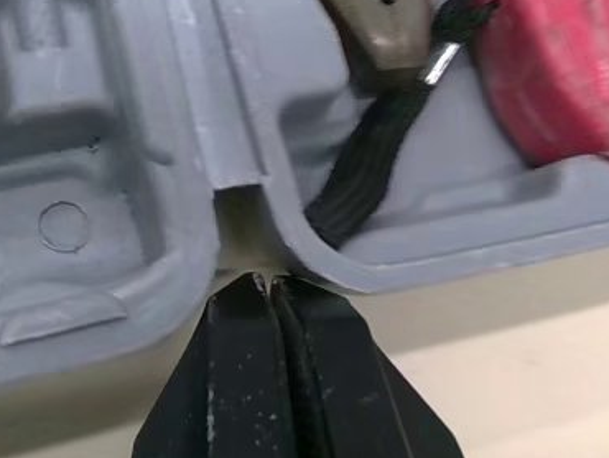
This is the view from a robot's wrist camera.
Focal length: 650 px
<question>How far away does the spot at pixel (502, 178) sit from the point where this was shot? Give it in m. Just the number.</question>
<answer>0.127</answer>
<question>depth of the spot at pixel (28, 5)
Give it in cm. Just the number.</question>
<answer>9.3</answer>
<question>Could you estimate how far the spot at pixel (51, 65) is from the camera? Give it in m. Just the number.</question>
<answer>0.091</answer>
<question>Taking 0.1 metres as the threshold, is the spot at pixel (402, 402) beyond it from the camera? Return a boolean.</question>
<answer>false</answer>
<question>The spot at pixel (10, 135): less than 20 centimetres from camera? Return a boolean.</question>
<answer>true</answer>
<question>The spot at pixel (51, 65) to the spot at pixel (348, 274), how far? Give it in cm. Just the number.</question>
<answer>5.3</answer>
